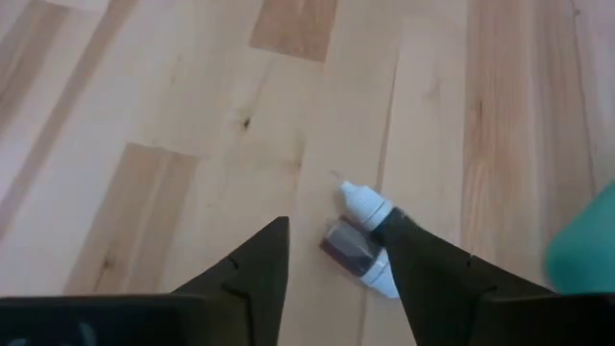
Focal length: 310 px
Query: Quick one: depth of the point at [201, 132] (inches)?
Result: Roughly 6.5 in from the viewpoint.
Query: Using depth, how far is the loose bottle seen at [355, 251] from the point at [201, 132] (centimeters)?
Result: About 10.0 cm apart.
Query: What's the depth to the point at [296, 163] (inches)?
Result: It's about 6.5 in away.
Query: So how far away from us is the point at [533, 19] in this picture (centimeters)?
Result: Maybe 21.4 cm.
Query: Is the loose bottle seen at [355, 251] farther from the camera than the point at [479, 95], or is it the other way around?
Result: The point at [479, 95] is the farther one.
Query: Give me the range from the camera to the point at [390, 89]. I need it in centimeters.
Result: The depth is 18.5 cm.
